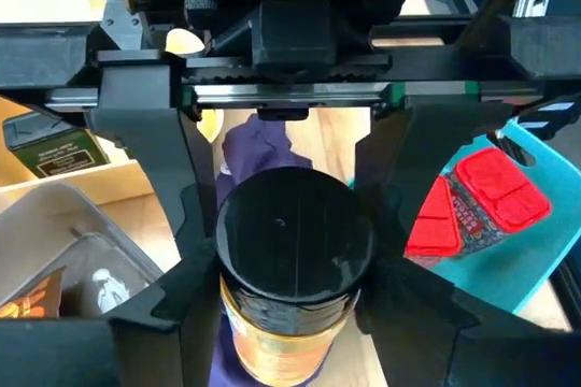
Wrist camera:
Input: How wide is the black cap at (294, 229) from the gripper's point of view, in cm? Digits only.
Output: 4.1
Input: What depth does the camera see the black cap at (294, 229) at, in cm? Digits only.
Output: 9.4
